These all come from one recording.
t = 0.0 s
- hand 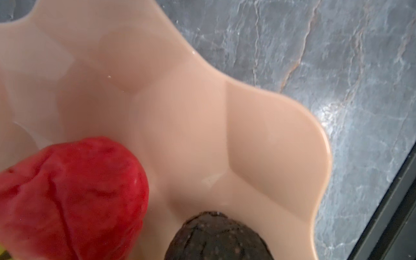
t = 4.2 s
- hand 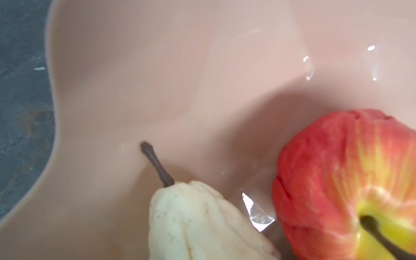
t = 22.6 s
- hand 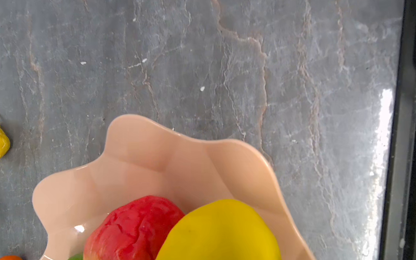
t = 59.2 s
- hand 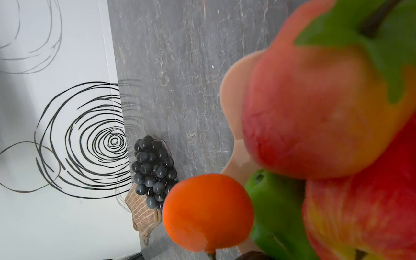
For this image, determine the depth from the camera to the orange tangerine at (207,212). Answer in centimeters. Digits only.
8.8

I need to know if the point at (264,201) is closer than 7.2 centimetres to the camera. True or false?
False

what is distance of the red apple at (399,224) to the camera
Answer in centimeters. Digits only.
6.0

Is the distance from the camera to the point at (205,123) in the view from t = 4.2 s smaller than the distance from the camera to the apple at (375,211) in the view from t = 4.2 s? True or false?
False

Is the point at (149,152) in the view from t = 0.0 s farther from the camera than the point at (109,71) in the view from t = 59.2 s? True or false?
False

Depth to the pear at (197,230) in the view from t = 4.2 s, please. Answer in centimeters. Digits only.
7.3

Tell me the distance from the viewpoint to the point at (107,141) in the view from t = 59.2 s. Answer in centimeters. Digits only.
60.4

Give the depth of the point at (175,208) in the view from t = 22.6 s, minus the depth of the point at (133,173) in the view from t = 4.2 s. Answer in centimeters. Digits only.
7.8

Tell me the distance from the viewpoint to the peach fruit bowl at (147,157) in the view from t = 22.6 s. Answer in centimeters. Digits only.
17.9

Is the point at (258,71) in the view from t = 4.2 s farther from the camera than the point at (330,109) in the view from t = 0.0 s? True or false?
False

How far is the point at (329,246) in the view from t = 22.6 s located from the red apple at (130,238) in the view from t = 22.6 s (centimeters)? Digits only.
14.8

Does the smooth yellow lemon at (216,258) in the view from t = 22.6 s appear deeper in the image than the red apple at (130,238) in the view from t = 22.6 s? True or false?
False

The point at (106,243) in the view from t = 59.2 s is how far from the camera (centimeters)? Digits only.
71.2

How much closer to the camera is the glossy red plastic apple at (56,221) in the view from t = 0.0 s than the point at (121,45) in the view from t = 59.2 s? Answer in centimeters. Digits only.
36.7

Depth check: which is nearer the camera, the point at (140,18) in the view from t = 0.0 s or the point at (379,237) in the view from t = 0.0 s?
point at (140,18) in the view from t = 0.0 s

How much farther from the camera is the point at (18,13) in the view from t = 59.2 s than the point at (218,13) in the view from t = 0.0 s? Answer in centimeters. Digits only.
29.2

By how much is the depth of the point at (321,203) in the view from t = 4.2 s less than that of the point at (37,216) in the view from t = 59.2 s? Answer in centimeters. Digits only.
50.1

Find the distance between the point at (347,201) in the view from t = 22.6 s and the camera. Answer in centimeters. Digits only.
15.7

